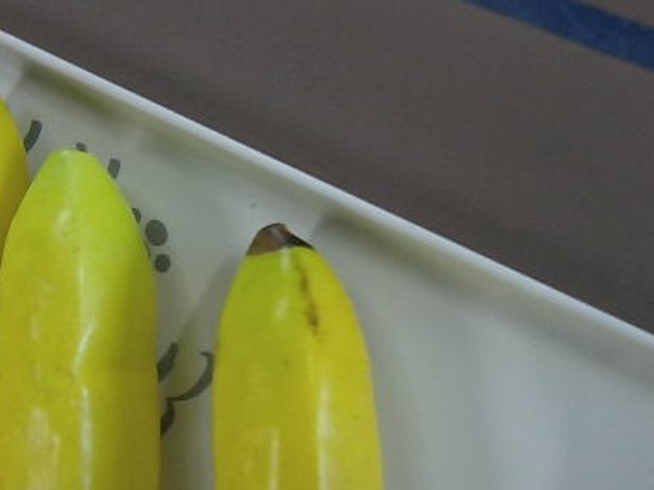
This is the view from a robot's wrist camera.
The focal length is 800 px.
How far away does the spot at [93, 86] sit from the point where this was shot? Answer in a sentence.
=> From the viewpoint of this photo, the spot at [93, 86] is 0.225 meters away.
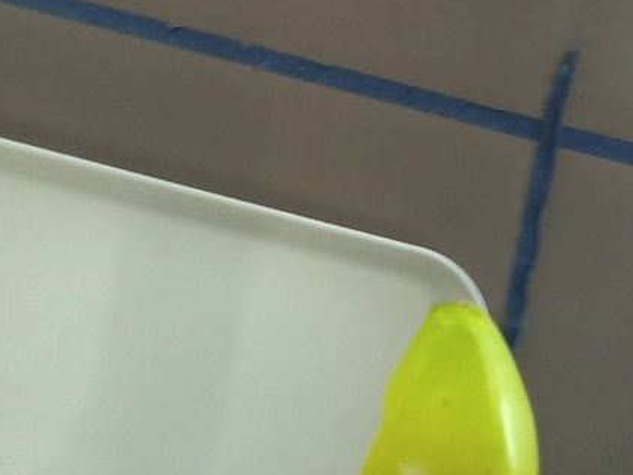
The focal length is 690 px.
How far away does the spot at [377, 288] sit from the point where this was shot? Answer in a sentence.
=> From the viewpoint of this photo, the spot at [377, 288] is 0.287 meters away.
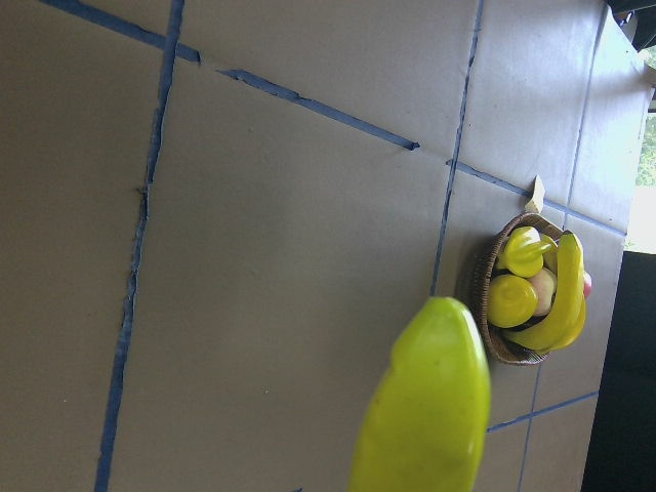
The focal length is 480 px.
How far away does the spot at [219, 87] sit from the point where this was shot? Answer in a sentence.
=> From the viewpoint of this photo, the spot at [219, 87] is 0.386 meters away.
